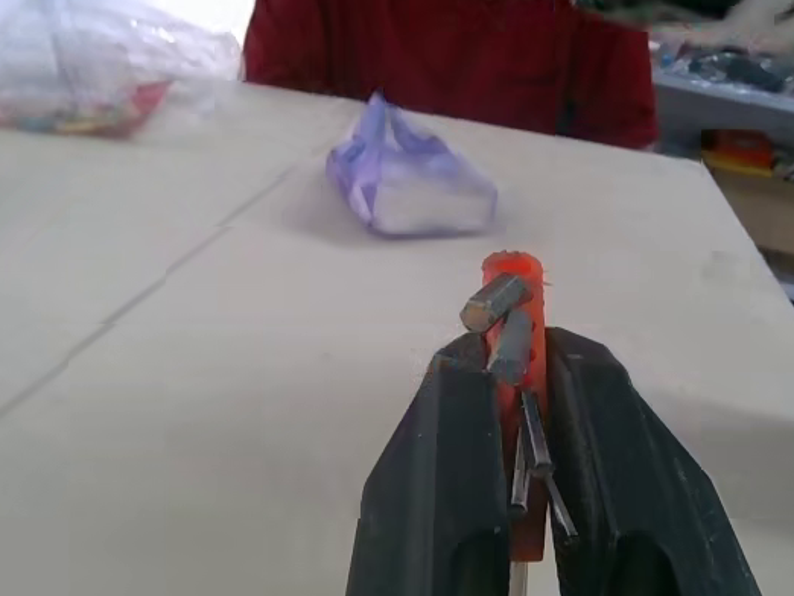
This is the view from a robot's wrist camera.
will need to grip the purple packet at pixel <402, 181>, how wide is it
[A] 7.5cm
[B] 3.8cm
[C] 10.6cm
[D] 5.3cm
[C]
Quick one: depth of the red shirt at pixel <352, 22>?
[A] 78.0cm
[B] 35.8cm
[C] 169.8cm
[A]
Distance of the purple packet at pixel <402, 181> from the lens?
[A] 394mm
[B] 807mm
[A]
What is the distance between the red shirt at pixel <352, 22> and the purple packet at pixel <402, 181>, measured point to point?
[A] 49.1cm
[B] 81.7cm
[A]
